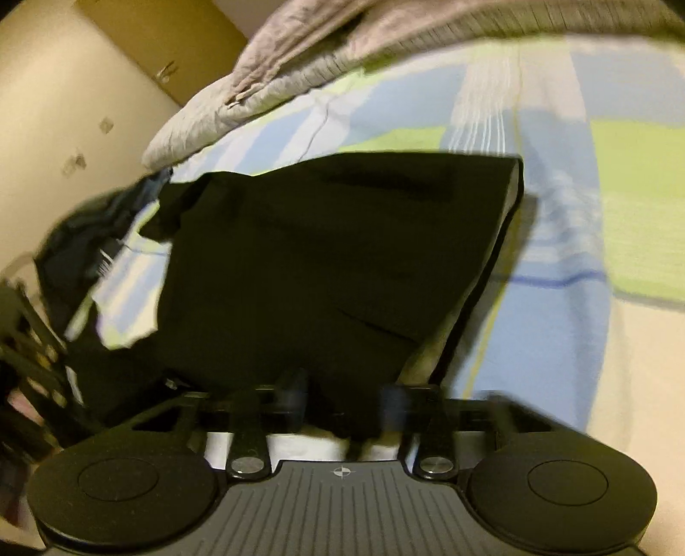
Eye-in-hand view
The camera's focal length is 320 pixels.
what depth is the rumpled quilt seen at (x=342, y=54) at Roughly 46.7 cm
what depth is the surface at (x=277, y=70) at Roughly 56.7 cm
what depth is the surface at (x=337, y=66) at Roughly 49.2 cm
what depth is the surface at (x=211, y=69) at Roughly 164.9 cm
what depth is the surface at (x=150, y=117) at Roughly 153.6 cm
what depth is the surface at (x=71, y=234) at Roughly 80.9 cm
